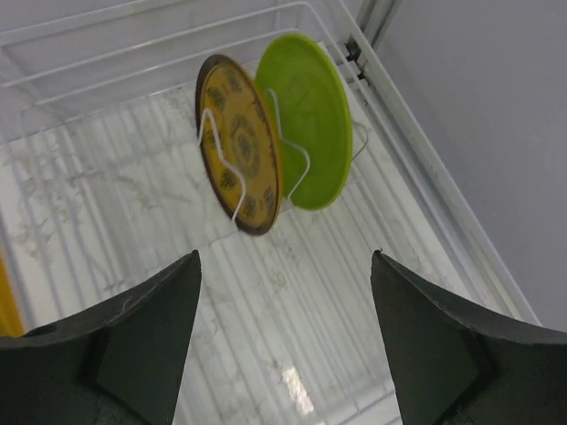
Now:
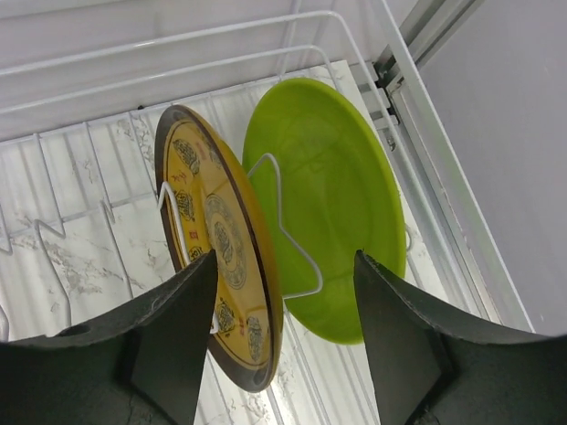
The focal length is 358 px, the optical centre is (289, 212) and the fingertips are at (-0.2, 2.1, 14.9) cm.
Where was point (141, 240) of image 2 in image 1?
[187, 172]
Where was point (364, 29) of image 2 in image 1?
[332, 20]
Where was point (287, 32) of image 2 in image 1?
[275, 20]
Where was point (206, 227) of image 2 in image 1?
[232, 141]
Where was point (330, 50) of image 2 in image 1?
[309, 34]
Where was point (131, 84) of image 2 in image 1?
[173, 64]
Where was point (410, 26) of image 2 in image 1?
[363, 15]
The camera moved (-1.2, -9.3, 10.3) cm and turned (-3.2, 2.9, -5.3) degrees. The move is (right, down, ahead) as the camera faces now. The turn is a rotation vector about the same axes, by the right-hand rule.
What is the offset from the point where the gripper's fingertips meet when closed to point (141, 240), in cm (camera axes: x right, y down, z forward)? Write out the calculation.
In image 1: (187, 172)
Lens distortion: small
With the camera's turn undone = (187, 172) rotated by (3.2, -2.9, 5.3) degrees = (171, 140)
Parallax in y = 140 - 240 = -100 px
Pixels from centre = 140 - 212 = -72 px
Depth = (focal length * move down - pixels from centre * move ahead) / parallax = (358 * (-9.3) - (-72) * 10.3) / (-100) = (-3329.4 - (-741.6)) / (-100) = -2587.8 / (-100) = 25.9 cm
Right of the camera = (x - centre x) * depth / focal length = (141 - 289) * 25.9 / 358 = -10.7 cm
Down from the camera = (y - centre y) * depth / focal length = (240 - 212) * 25.9 / 358 = 2.0 cm
From the fingertips = (right, down, depth) - fingertips = (-10.7, 2.0, 25.9) - (-0.2, 2.1, 14.9) = (-10.5, -0.1, 11.0) cm
Would closing now pinch that exact spot? no
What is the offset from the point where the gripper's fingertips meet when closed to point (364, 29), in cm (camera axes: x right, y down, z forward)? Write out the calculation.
In image 1: (332, 20)
Lens distortion: small
With the camera's turn undone = (332, 20) rotated by (3.2, -2.9, 5.3) degrees = (334, -1)
Parallax in x = 334 - 364 = -30 px
Pixels from centre = 334 - 289 = 45 px
Depth = (focal length * move right - pixels from centre * move ahead) / parallax = (358 * (-1.2) - 45 * 10.3) / (-30) = (-429.6 - 463.5) / (-30) = -893.1 / (-30) = 29.8 cm
Right of the camera ~ 6.3 cm
Down from the camera ~ -15.4 cm
From the fingertips = (right, down, depth) - fingertips = (6.3, -15.4, 29.8) - (-0.2, 2.1, 14.9) = (6.5, -17.5, 14.9) cm
Would closing now pinch that exact spot? no
